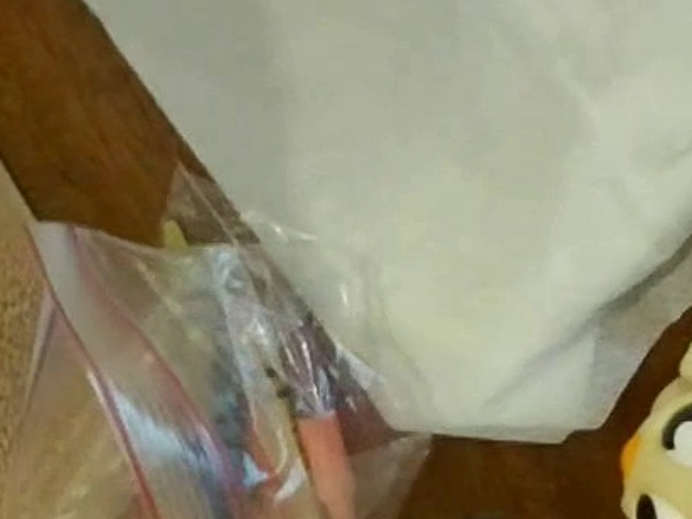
Prompt: What's the camera depth reading for the spot at pixel (175, 445), in millimeters? No need to be exact.
Response: Roughly 273 millimeters

Prompt: What is the Euclidean distance between the spot at pixel (302, 272) and the spot at pixel (394, 37), in millimeters? No need to be exact.
Response: Roughly 67 millimeters

Prompt: What's the z-distance of the spot at pixel (394, 37) from the camera, in millimeters? No need to be exact.
Response: Roughly 330 millimeters

Prompt: Estimate depth: the spot at pixel (521, 224). Answer in millimeters. No need to be exact.
Response: Roughly 325 millimeters

Prompt: depth from camera for the spot at pixel (310, 243)
Answer in millimeters. No need to be exact.
Response: Roughly 344 millimeters

Prompt: What's the range from the camera to the spot at pixel (302, 272), in millimeters? No need to be exact.
Response: Roughly 344 millimeters

